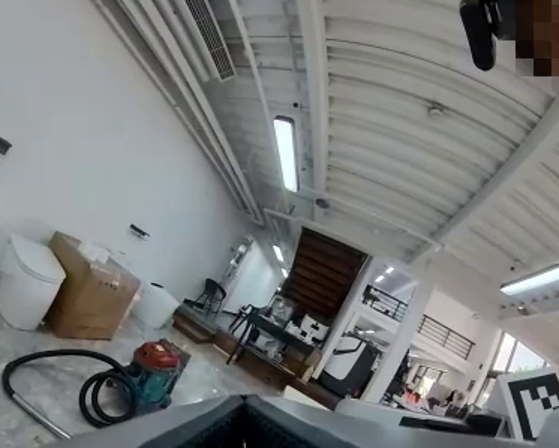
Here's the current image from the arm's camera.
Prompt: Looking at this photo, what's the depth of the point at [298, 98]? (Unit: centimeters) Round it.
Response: I'd estimate 226 centimeters.

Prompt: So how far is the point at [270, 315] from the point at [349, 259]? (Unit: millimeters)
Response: It's about 1915 millimeters.

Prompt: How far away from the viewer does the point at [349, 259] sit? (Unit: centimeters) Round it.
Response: Around 429 centimeters.

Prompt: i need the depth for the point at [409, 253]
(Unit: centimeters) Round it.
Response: Looks like 354 centimeters.

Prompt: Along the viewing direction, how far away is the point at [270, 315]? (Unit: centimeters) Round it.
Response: Somewhere near 433 centimeters.

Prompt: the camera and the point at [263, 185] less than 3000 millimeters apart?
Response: nope

